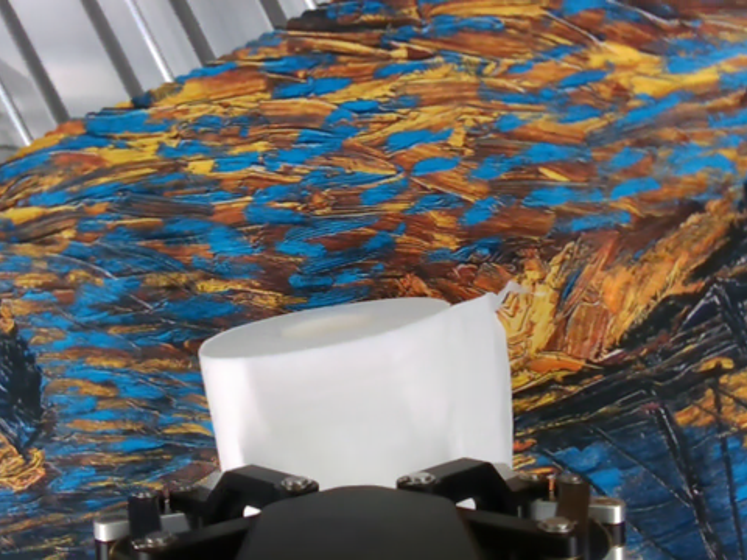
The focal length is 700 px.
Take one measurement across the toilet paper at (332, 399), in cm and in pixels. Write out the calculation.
Real size ≈ 12.5 cm
Opposite edges: (212, 417), (507, 375)
Apparent size = √((507 − 212)² + (417 − 375)²) = 298 px
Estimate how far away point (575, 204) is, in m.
0.342
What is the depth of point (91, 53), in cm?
34.6
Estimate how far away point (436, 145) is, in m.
0.342
